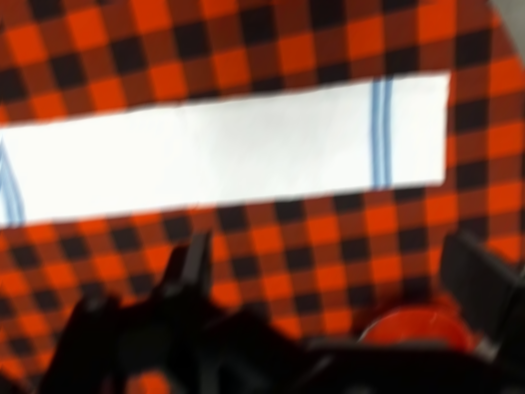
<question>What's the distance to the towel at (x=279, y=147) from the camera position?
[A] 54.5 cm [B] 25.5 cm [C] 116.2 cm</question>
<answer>[A]</answer>
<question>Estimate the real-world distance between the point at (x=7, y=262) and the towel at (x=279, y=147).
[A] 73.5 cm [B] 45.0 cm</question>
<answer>[B]</answer>
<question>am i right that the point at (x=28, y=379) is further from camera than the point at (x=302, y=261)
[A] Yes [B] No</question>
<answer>[A]</answer>
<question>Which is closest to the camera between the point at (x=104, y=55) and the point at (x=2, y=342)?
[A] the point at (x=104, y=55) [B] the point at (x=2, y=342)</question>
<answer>[A]</answer>
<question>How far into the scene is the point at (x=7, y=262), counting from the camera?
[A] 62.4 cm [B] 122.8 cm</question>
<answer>[A]</answer>
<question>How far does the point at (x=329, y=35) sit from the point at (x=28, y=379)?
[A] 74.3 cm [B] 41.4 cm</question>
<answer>[A]</answer>
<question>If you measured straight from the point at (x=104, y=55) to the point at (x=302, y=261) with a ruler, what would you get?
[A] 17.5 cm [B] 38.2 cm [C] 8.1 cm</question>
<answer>[B]</answer>
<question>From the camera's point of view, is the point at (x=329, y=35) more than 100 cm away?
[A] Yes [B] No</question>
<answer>[B]</answer>
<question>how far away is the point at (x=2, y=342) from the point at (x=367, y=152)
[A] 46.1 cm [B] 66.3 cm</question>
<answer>[B]</answer>
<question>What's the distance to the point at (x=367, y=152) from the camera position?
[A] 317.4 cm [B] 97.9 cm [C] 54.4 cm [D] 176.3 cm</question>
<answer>[C]</answer>
